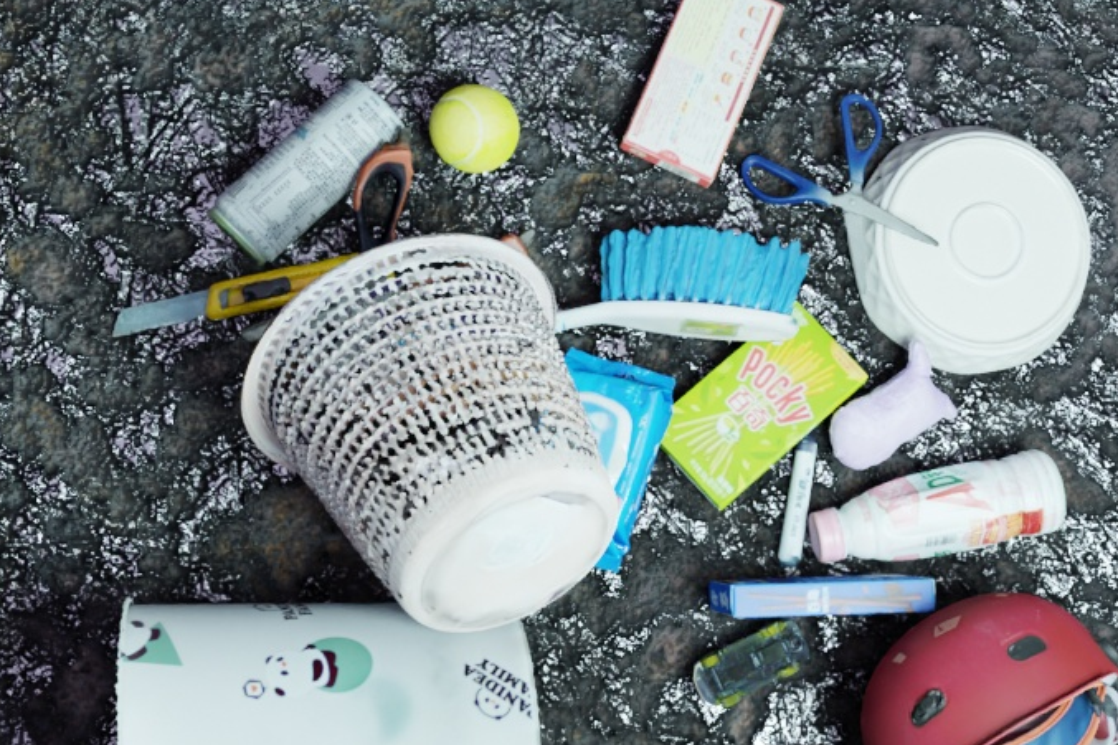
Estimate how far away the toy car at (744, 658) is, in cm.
116.2
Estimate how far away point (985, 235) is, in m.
1.198
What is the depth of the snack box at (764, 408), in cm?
117.2
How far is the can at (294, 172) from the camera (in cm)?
110.1
